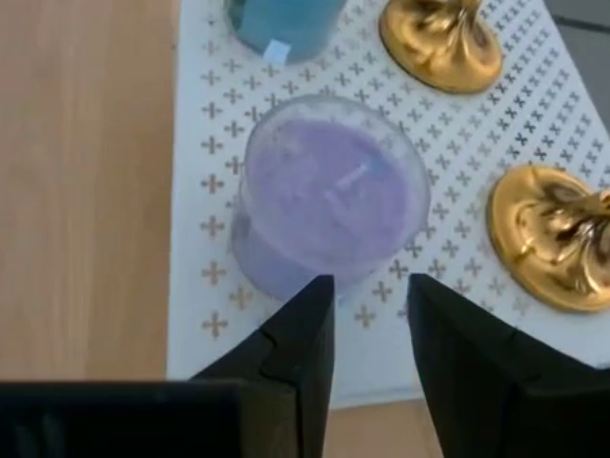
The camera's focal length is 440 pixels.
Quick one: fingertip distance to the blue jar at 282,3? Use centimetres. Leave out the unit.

11.2

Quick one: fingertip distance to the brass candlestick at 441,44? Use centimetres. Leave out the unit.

14.5

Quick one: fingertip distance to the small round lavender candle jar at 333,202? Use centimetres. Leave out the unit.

2.4

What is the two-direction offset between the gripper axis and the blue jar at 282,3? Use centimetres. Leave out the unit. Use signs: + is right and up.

[-2.7, 7.3]

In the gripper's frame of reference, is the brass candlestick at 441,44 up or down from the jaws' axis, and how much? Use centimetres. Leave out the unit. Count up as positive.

6.0

